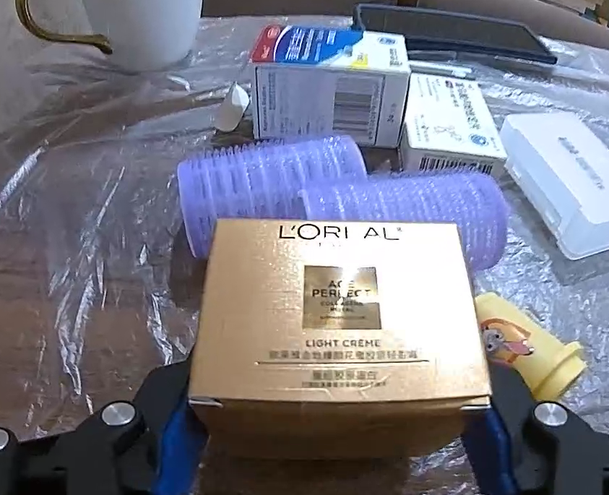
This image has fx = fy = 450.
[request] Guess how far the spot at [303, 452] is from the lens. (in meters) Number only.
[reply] 0.100
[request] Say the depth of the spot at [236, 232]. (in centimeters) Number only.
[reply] 9.5
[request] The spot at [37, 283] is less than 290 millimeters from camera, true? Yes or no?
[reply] Yes
